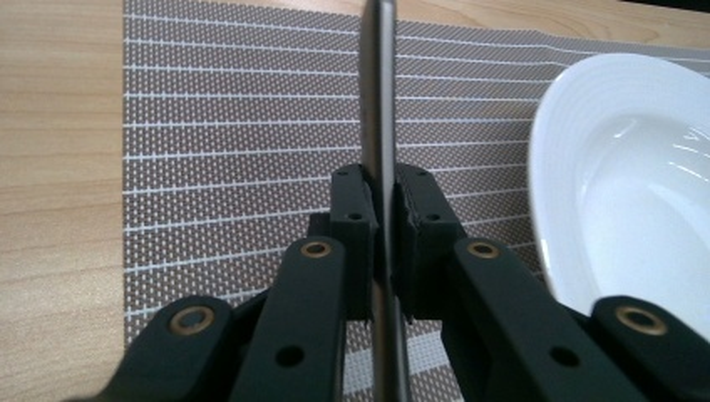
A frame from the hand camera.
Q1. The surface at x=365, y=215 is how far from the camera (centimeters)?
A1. about 8.2 cm

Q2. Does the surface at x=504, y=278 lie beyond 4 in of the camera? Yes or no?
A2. no

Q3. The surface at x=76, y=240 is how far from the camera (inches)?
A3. about 4.2 in

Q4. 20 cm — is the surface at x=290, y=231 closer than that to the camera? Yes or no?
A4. yes

